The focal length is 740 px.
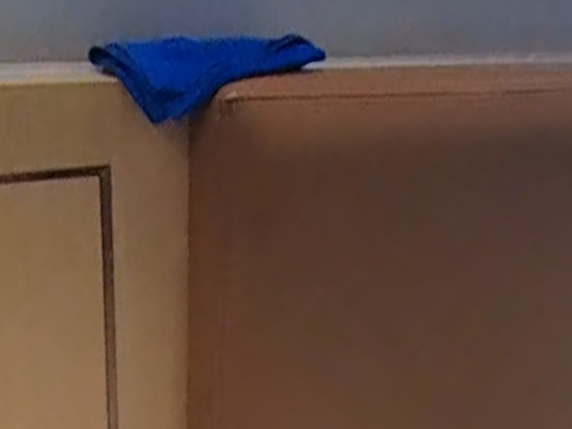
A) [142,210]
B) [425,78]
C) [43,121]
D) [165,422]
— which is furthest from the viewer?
[425,78]

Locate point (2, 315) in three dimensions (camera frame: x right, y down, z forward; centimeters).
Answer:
(-20.1, 7.2, 52.0)

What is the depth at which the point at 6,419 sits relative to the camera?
548 millimetres

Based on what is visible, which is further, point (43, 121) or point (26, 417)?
point (26, 417)

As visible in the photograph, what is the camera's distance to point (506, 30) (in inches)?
24.94

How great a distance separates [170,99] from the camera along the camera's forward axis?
0.502 metres

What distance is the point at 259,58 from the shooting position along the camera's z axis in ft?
1.743

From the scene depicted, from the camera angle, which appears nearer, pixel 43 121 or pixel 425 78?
pixel 43 121

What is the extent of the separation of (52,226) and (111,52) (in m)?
0.128

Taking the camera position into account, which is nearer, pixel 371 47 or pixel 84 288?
pixel 84 288

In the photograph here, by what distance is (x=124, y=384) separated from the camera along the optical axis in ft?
1.895

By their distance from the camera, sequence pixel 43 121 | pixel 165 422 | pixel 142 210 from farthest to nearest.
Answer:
1. pixel 165 422
2. pixel 142 210
3. pixel 43 121

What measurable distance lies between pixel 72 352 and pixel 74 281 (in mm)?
59

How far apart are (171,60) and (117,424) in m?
0.289

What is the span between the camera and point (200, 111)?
0.518 m

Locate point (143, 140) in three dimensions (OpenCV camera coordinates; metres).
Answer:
(-0.098, -0.051, 0.508)

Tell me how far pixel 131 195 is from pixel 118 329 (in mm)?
108

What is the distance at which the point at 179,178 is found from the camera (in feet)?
1.754

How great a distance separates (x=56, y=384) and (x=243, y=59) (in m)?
0.280

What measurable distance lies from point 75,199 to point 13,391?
0.508 ft

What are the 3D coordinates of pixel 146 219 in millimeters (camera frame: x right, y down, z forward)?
(-101, 3, 537)

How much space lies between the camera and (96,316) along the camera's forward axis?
21.65 inches

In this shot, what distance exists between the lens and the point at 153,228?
54.2cm
